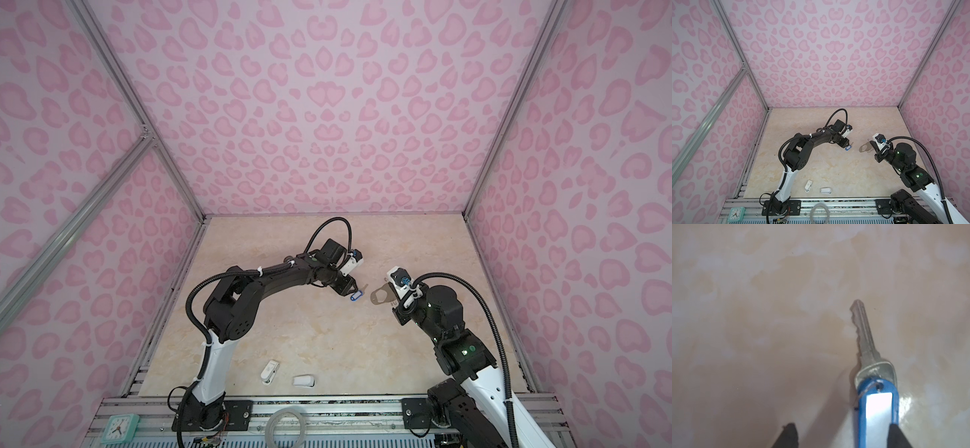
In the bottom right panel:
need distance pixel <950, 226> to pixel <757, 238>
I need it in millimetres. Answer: 120mm
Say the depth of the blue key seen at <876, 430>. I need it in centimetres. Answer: 12.0cm
